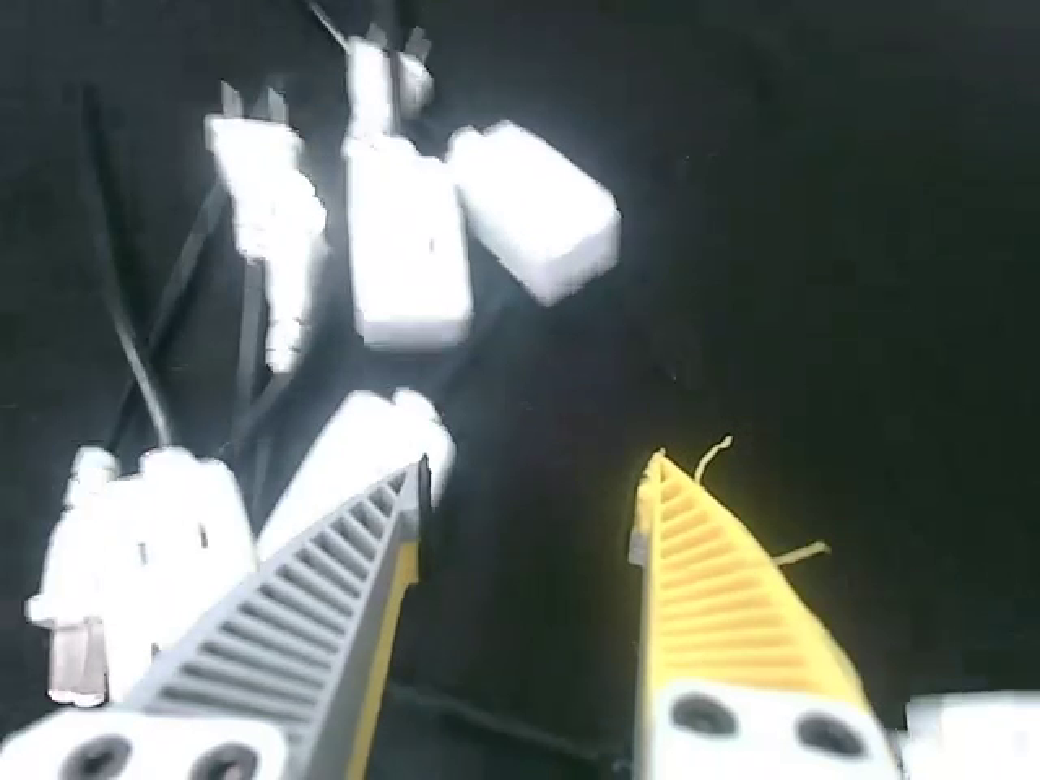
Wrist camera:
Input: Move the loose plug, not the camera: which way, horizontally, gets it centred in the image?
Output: Right.
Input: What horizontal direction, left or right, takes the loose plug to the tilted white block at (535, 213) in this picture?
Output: Right.
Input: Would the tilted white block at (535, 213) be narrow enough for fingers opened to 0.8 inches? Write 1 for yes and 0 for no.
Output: 0
